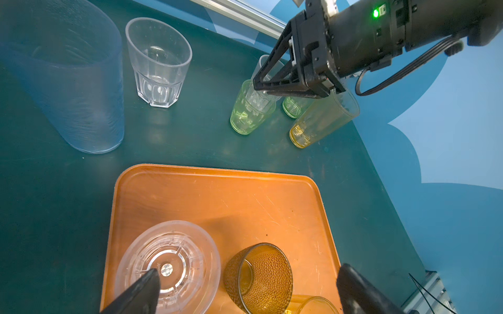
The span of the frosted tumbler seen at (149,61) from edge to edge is 83mm.
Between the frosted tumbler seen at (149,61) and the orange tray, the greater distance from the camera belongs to the orange tray.
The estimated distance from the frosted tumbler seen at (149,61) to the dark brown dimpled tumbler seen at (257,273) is 308mm.
